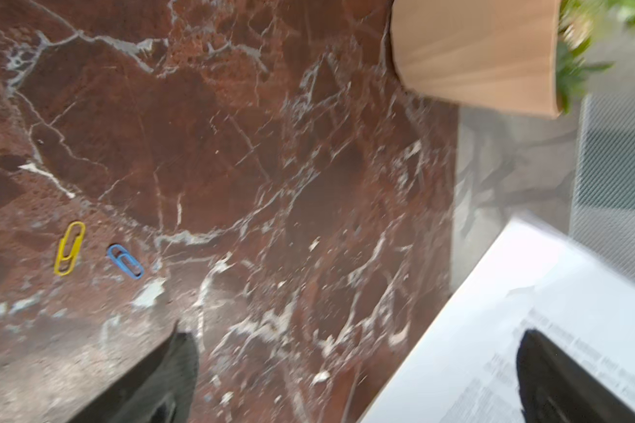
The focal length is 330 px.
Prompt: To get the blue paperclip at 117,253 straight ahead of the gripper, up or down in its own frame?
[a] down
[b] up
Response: a

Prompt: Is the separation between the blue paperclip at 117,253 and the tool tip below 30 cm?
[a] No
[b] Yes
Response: b

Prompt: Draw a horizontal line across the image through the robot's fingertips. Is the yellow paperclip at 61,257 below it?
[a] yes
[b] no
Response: b

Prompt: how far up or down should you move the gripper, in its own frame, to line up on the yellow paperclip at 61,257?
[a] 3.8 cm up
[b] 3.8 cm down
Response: b

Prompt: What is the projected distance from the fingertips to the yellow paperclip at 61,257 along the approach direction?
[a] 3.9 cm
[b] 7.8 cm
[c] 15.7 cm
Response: b

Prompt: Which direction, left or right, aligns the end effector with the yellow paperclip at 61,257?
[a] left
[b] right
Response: a

